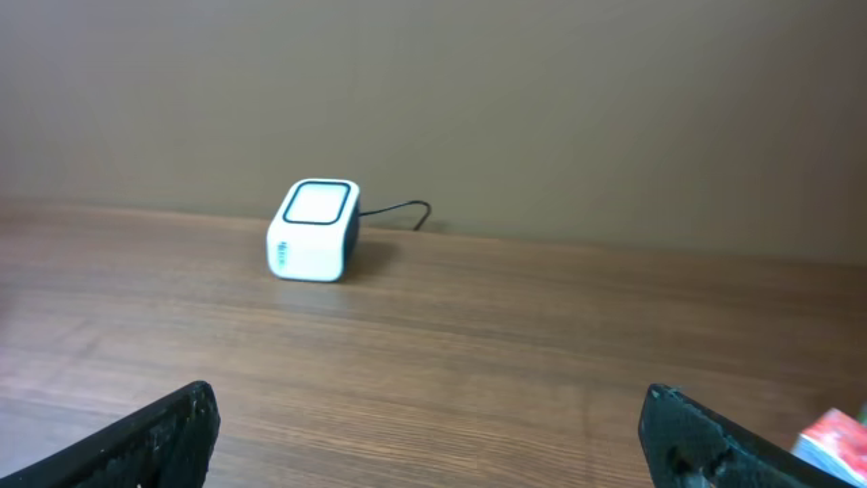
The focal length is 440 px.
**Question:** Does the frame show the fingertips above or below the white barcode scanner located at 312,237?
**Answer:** In the frame, the fingertips are below the white barcode scanner located at 312,237.

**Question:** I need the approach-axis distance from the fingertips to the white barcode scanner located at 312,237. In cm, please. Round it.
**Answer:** Roughly 38 centimeters ahead of the tips.

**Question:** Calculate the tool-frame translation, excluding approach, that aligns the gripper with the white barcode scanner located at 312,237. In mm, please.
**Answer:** Move the gripper 135 millimeters to the left and 130 millimeters down.

